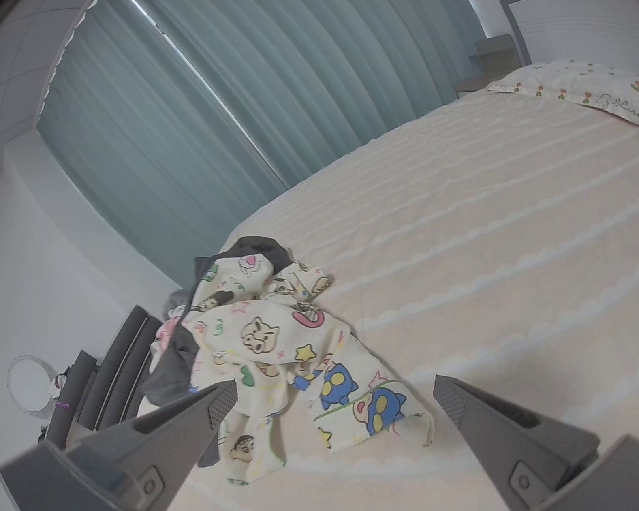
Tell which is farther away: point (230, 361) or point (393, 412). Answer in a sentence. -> In terms of distance to the camera, between point (230, 361) and point (393, 412) the larger belongs to point (230, 361).
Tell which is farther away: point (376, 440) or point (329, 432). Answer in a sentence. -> In terms of distance to the camera, between point (376, 440) and point (329, 432) the larger belongs to point (329, 432).
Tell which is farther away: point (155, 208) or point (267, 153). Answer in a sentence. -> In terms of distance to the camera, between point (155, 208) and point (267, 153) the larger belongs to point (155, 208).
